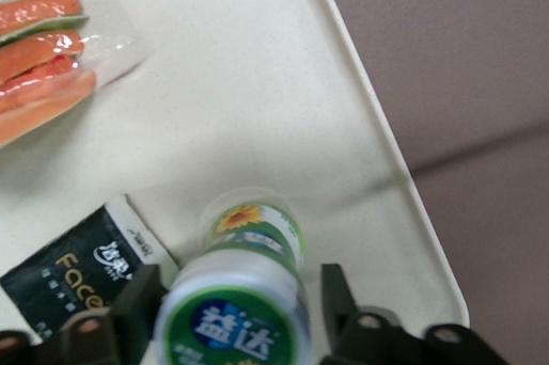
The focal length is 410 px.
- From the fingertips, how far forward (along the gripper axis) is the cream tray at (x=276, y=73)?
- 2.4 in
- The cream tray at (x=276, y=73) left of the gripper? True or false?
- false
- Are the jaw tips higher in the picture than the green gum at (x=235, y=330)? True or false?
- true
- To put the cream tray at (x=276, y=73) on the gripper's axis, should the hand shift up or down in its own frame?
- up
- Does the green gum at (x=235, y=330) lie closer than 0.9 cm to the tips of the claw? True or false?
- false
